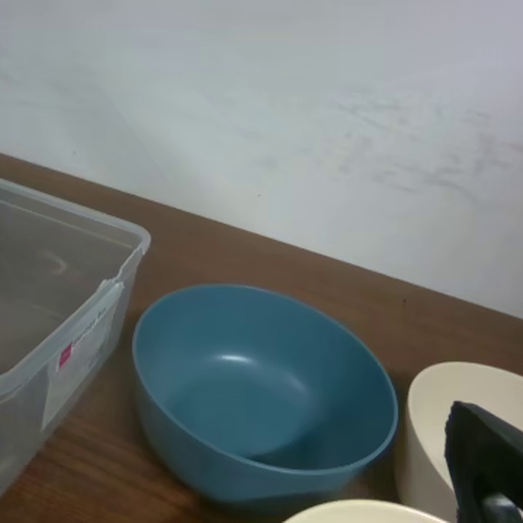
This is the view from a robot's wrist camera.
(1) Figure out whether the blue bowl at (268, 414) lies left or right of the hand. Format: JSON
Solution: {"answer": "right"}
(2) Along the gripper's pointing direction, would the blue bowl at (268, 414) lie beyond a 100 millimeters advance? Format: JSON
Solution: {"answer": true}
